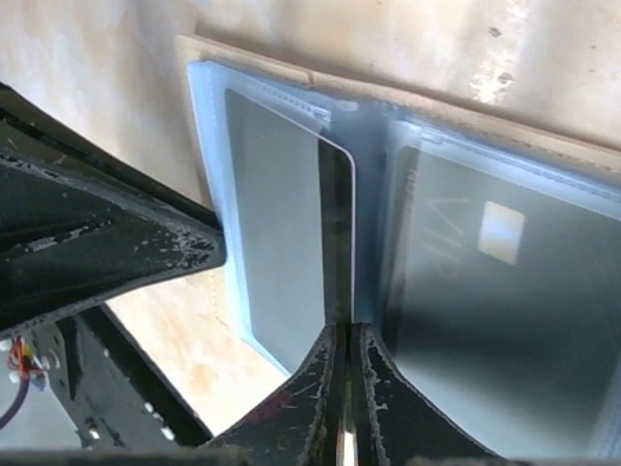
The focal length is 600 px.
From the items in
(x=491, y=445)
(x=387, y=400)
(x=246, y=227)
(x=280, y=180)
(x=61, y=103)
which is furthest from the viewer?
(x=61, y=103)

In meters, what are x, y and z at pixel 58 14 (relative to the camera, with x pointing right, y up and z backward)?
(-0.100, 0.088, -0.252)

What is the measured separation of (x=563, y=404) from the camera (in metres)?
0.117

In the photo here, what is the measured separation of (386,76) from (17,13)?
22.2cm

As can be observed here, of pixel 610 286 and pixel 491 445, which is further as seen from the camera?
pixel 491 445

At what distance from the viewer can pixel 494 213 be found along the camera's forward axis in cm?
11.8

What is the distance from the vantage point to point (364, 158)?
136mm

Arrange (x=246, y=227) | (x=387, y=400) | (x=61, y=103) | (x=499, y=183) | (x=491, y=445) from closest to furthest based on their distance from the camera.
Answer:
(x=387, y=400) → (x=499, y=183) → (x=491, y=445) → (x=246, y=227) → (x=61, y=103)

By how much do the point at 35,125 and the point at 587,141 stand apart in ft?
0.481

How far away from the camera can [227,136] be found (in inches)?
6.85

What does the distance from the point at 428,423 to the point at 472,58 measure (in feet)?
0.232

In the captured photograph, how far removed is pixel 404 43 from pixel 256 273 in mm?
89

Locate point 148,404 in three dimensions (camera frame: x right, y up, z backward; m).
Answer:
(-0.085, -0.091, -0.323)

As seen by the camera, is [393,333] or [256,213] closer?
[393,333]

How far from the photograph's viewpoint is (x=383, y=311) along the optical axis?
15.0 centimetres

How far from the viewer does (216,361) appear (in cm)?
24.5

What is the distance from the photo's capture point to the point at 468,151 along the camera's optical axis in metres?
0.119

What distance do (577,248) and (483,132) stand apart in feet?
0.098

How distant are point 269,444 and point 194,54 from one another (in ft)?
0.461

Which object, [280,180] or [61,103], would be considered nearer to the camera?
[280,180]

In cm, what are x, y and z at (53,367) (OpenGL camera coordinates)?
(-16.7, -8.8, -40.4)

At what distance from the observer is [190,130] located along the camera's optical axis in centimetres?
20.3

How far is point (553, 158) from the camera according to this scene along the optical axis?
0.108 metres
